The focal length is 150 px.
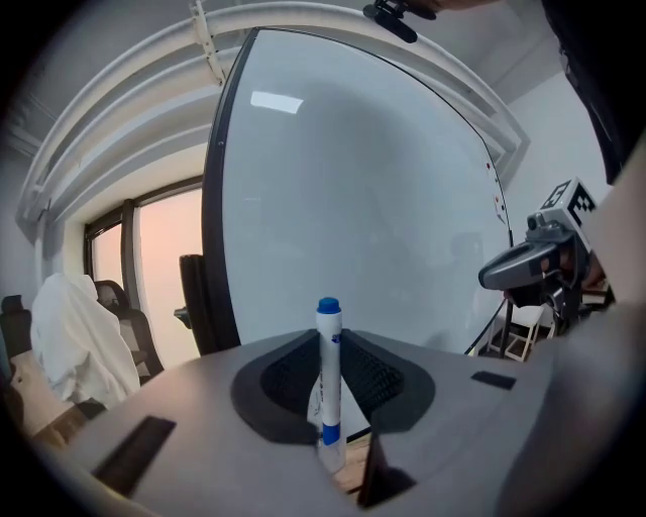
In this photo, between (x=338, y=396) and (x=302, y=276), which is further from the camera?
(x=302, y=276)

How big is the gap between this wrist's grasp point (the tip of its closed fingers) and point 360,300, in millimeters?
66

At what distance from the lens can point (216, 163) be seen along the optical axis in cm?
11.9

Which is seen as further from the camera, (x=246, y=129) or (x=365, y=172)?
(x=365, y=172)

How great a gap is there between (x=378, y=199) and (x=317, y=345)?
176mm

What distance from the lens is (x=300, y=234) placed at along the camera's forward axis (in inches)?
5.83

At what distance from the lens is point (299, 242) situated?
0.15 m

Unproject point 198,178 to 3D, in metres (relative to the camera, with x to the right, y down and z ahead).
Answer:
(-0.868, -0.535, 0.788)

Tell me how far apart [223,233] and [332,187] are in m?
0.12

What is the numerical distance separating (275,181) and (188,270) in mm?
116

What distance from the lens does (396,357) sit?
0.202ft

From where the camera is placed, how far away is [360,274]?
6.66 inches

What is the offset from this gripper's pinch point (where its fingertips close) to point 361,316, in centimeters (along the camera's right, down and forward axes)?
(3.4, 1.7, 5.8)

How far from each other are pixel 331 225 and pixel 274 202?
6.3 centimetres

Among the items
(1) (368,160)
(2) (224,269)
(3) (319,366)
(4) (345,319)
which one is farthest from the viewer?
(1) (368,160)

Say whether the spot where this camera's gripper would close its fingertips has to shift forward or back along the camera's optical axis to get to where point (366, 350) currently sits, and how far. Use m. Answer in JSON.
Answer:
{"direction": "back", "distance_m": 0.036}

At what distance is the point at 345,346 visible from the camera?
0.10 m

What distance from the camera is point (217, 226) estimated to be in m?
0.12

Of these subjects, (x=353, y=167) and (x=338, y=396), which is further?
(x=353, y=167)

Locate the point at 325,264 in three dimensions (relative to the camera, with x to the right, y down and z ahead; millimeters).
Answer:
(0, 8, 156)

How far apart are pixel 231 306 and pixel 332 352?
0.320 feet

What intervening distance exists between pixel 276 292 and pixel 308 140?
174mm

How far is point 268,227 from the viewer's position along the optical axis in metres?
0.14

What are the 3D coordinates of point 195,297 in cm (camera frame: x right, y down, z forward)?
(-11.1, 3.5, 10.4)

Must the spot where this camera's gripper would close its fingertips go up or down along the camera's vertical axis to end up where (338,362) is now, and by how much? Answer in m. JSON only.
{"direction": "down", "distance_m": 0.023}

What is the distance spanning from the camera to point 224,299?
12.0cm

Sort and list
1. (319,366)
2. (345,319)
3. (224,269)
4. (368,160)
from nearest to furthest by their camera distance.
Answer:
(319,366)
(224,269)
(345,319)
(368,160)
